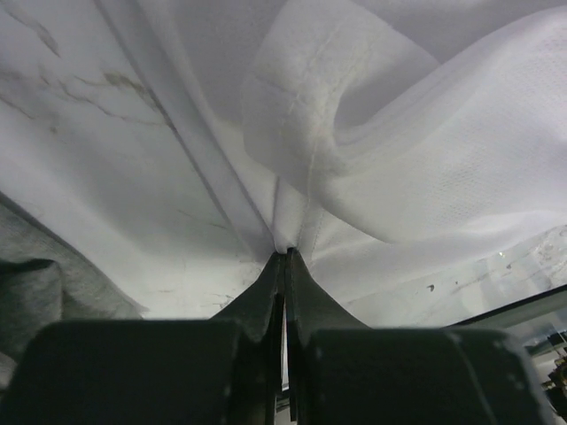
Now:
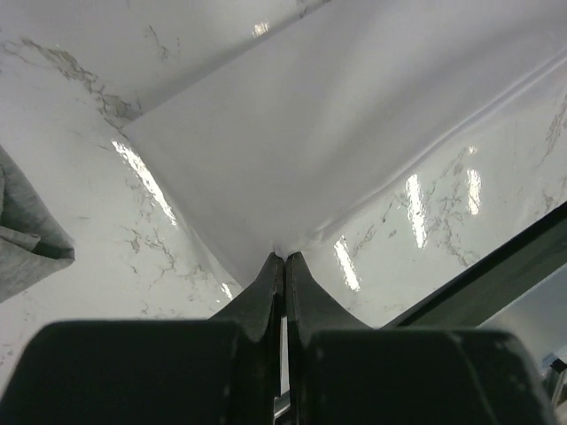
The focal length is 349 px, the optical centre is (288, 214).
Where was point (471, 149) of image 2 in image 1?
out of view
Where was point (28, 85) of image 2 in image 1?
[109, 152]
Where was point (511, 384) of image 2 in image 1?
on the gripper
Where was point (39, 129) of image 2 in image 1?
[119, 211]
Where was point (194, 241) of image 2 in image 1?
hidden
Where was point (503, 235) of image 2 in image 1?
out of view
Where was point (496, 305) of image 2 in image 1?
[548, 312]
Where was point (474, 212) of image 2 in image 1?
out of view
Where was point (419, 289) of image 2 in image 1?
[492, 307]
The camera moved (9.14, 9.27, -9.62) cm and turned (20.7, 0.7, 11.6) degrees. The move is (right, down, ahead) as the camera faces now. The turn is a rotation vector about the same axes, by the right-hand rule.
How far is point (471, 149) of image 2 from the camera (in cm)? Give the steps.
Match in image 1: out of view, so can't triangulate
Depth ≈ 34.7 cm
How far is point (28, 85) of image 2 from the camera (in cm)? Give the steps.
Match in image 1: (109, 152)
Lens distortion: small
With the camera's turn undone = (109, 152) rotated by (-20.7, -0.7, -11.6) degrees = (104, 318)
Parallax in y = 318 - 85 = 233 px
Pixels from centre = 318 - 214 = 104 px
Depth = (focal length · move down - pixels from centre · move ahead) / parallax = (349 · 9.27 - 104 · (-9.62)) / 233 = (3235.23 - (-1000.48)) / 233 = 4235.71 / 233 = 18.2 cm
